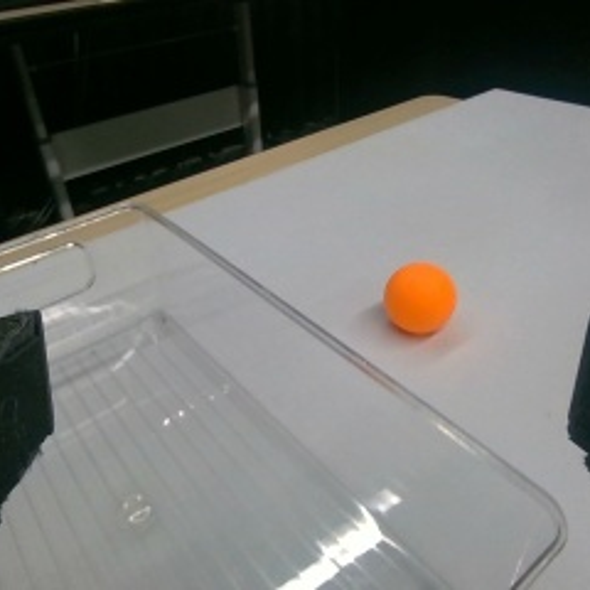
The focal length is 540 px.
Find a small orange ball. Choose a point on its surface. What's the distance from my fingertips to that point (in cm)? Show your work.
Where the fingertips would meet: pixel (308, 330), depth ~ 11.4 cm
Small orange ball: pixel (421, 298), depth ~ 29.4 cm
Forward = object depth - fingertip depth = 29.4 - 11.4 = 18.0 cm
Right of the fingertips ~ 7.8 cm
Down from the fingertips ~ -0.6 cm
Straight-line distance = sqrt(forward**2 + right**2 + down**2) = sqrt(18.0**2 + 7.8**2 + (-0.6)**2) = 19.6 cm
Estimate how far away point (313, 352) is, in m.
0.218
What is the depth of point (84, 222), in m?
0.302
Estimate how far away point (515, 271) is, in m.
0.361
